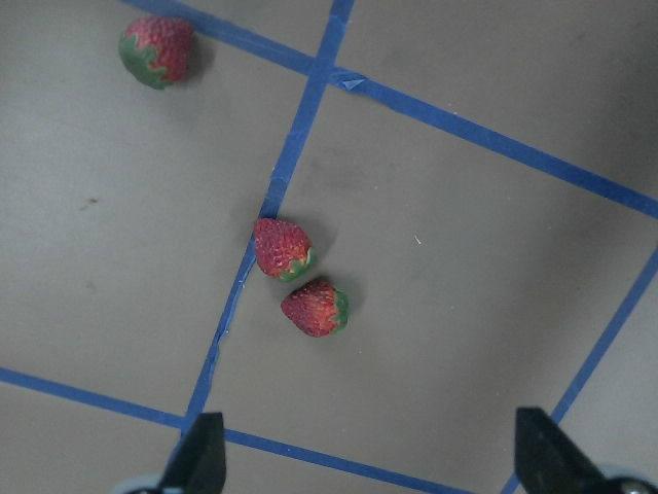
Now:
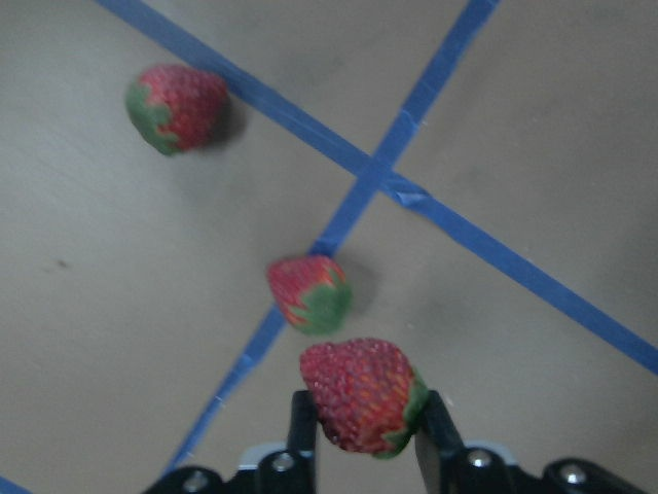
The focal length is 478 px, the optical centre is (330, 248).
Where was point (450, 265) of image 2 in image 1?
[395, 131]
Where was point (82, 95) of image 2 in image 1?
[81, 59]
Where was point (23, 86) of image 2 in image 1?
[32, 63]
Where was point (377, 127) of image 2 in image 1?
[314, 33]
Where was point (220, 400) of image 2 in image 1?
[245, 282]
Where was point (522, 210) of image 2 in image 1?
[440, 74]
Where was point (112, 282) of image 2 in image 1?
[139, 206]
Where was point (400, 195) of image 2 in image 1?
[345, 83]
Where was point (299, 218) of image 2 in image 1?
[272, 120]
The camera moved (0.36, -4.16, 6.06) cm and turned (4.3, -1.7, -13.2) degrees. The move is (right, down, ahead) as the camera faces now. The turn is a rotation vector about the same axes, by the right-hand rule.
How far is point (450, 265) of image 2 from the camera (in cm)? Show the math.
Same point in image 1: (395, 131)
Lens distortion: small
Corrected for the turn = (395, 131) rotated by (-4.3, 1.7, 13.2) degrees = (429, 187)
Disparity in y = 187 - 265 = -78 px
Pixels from centre = 187 - 248 = -61 px
Depth = (focal length · move down - pixels from centre · move ahead) / disparity = (478 · (-4.16) - (-61) · 6.06) / (-78) = (-1988.48 - (-369.66)) / (-78) = -1618.82 / (-78) = 20.8 cm
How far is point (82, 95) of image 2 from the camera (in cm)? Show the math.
Same point in image 1: (81, 59)
Lens distortion: small
Corrected for the turn = (81, 59) rotated by (-4.3, 1.7, 13.2) degrees = (149, 54)
Disparity in x = 149 - 82 = 67 px
Pixels from centre = 149 - 330 = -181 px
Depth = (focal length · move right - pixels from centre · move ahead) / disparity = (478 · 0.36 - (-181) · 6.06) / 67 = (172.08 - (-1096.86)) / 67 = 1268.94 / 67 = 18.9 cm
